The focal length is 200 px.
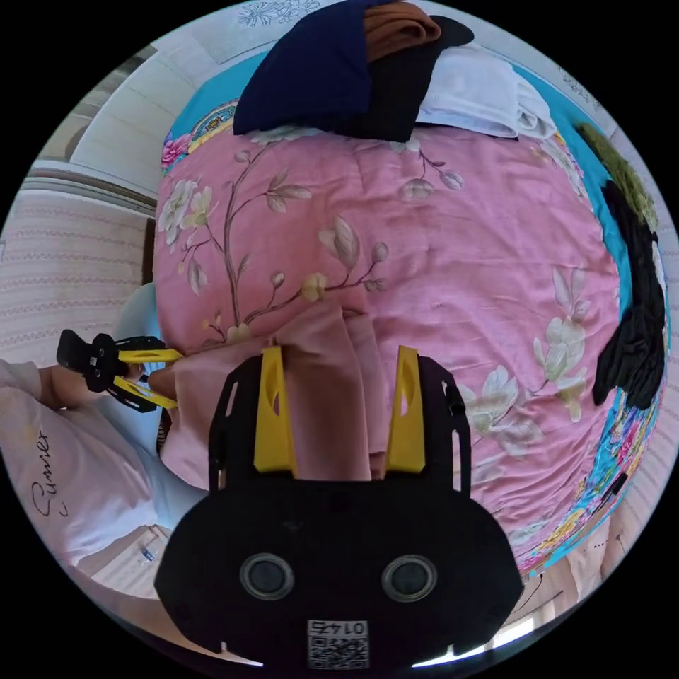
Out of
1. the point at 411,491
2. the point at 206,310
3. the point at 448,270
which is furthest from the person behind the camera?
the point at 206,310

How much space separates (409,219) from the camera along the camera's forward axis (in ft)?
0.499

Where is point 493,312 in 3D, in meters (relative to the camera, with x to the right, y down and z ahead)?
(0.142, -0.031, 0.150)

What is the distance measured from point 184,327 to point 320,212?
215mm

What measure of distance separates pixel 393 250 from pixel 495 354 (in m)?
0.138

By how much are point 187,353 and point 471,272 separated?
334 millimetres

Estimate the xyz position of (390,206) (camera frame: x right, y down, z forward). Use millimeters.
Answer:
(47, -130, 154)

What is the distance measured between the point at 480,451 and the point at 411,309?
0.599 ft

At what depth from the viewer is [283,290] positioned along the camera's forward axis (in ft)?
0.577

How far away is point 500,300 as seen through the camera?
0.146 meters

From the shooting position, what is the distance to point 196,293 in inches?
7.78

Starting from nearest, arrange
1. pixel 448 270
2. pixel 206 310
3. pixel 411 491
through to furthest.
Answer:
1. pixel 411 491
2. pixel 448 270
3. pixel 206 310

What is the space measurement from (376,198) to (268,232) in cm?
11.0

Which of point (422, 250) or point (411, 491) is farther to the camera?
point (422, 250)

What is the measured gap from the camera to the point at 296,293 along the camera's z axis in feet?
0.574

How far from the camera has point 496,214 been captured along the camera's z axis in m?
0.132

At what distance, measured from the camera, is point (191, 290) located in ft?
0.653

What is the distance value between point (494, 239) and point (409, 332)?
12.7 cm

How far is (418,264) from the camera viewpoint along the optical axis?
0.156 meters

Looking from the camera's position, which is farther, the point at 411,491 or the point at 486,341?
the point at 486,341

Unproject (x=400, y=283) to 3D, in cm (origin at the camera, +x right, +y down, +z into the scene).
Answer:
(5.2, -5.4, 16.3)

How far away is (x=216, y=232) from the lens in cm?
17.9
